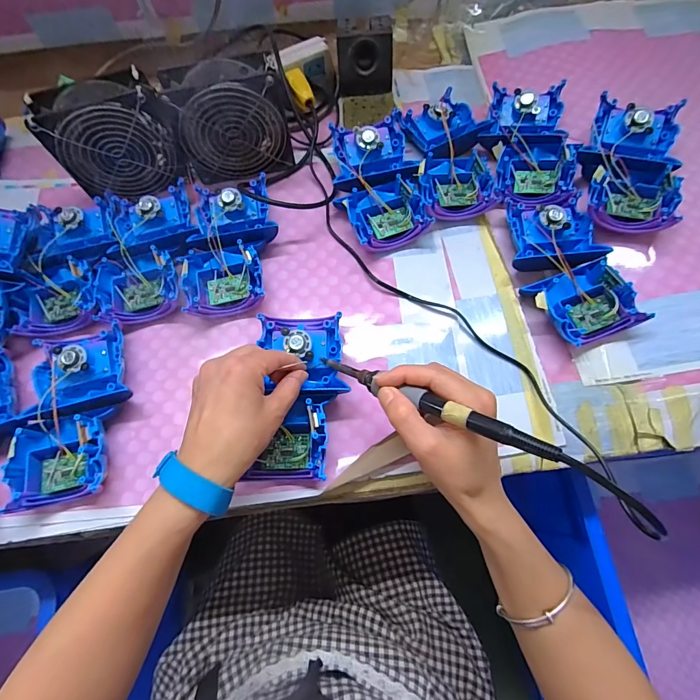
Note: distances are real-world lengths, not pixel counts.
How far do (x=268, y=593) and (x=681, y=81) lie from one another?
0.845 m

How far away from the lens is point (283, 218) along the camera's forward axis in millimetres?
469

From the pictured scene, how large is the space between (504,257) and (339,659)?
1.459 ft

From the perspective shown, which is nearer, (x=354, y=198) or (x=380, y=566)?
(x=354, y=198)

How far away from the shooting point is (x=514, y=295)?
41.4 cm

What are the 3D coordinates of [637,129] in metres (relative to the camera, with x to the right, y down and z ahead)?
(0.302, -0.232, 0.413)

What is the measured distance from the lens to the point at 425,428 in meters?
0.273

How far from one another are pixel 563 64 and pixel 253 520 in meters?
0.756

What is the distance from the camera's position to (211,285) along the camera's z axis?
0.415 metres

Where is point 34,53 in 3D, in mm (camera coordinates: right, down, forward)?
(-450, -423, 561)

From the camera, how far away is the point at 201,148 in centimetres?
44.9

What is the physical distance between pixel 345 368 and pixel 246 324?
0.134 meters

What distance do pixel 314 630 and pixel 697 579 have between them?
0.726 metres

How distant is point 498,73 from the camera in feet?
1.762

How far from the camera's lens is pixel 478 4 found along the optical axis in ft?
1.853

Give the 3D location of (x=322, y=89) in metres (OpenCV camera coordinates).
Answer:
(-0.037, -0.347, 0.524)

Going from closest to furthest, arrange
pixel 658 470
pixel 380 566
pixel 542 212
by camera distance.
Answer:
pixel 542 212 < pixel 380 566 < pixel 658 470

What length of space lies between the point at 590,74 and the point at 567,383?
418mm

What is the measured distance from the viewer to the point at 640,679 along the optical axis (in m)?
0.280

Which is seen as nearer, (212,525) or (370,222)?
(370,222)

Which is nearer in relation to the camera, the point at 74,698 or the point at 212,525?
the point at 74,698

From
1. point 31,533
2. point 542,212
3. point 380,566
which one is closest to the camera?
point 31,533

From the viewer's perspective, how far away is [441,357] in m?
0.398
